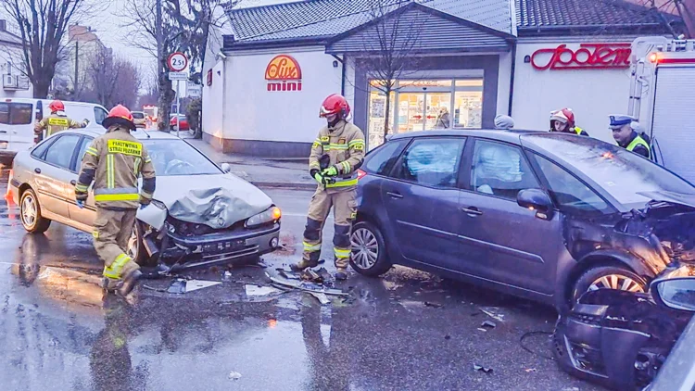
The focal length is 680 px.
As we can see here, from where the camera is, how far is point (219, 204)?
6.76 m

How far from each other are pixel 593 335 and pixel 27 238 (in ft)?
22.9

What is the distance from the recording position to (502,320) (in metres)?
5.61

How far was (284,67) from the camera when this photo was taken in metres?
22.3

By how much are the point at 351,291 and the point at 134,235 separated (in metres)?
2.23

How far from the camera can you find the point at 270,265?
741 centimetres

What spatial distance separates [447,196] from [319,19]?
64.1 ft

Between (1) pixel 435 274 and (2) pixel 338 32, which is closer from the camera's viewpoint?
(1) pixel 435 274

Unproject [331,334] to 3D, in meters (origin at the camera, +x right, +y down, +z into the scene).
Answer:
(-0.12, 1.07, 5.20)

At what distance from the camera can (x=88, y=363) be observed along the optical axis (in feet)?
14.7

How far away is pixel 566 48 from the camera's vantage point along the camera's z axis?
18.1 meters

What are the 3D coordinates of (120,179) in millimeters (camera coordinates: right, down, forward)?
(-2066, -147, 6137)

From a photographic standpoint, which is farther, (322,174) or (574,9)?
(574,9)

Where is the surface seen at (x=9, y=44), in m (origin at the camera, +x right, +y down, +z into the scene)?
(-23.36, -10.41, 46.72)

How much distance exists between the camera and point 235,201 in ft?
22.6

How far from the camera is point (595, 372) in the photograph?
415cm

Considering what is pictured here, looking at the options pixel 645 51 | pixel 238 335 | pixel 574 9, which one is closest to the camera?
pixel 238 335

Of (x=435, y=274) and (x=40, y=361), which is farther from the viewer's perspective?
(x=435, y=274)

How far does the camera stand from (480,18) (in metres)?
19.9

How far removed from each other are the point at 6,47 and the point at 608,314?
5027 centimetres

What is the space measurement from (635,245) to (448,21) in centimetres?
1535

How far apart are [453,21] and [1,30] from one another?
3909 centimetres

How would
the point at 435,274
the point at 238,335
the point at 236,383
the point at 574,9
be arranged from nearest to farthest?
the point at 236,383
the point at 238,335
the point at 435,274
the point at 574,9
